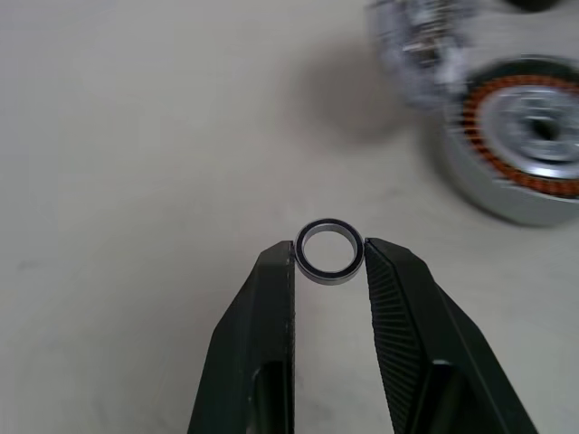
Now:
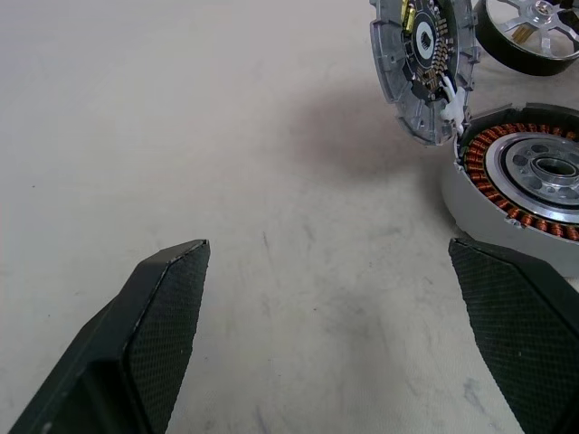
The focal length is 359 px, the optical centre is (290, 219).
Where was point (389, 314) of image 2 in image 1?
hidden
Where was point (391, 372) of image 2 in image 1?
hidden
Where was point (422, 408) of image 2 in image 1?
hidden
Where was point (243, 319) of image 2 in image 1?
hidden
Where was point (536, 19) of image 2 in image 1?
out of view
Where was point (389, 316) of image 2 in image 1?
hidden
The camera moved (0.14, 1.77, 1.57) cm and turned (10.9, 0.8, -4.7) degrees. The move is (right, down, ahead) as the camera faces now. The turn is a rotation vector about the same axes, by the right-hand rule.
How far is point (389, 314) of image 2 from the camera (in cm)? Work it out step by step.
In image 1: hidden, so can't triangulate
Depth ≈ 12.7 cm
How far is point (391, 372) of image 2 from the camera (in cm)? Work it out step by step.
In image 1: hidden, so can't triangulate
Depth ≈ 11.5 cm
